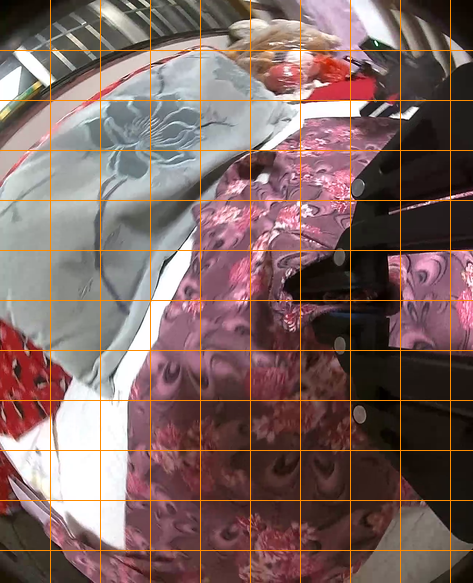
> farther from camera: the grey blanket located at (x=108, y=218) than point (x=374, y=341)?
yes
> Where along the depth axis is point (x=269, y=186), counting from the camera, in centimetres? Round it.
about 20 cm
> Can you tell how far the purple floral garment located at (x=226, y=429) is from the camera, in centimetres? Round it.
about 11 cm
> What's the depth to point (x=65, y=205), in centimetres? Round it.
about 15 cm
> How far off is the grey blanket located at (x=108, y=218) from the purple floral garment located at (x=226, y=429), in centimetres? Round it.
about 20 cm
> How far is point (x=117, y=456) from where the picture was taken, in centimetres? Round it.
about 15 cm
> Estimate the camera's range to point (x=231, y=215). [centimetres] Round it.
about 19 cm
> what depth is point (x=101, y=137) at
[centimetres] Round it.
about 16 cm
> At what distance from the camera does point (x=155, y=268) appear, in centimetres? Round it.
about 22 cm
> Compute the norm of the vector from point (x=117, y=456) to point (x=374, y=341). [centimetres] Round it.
about 22 cm
